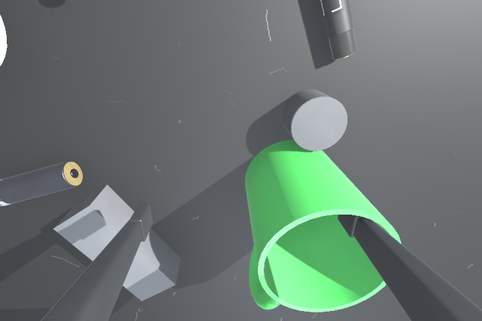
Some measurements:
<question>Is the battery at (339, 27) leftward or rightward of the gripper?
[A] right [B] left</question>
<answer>A</answer>
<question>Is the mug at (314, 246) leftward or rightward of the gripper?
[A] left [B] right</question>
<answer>B</answer>
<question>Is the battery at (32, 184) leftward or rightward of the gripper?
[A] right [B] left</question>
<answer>B</answer>
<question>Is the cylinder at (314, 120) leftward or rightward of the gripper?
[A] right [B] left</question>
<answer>A</answer>
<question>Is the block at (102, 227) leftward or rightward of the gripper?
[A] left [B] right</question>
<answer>A</answer>
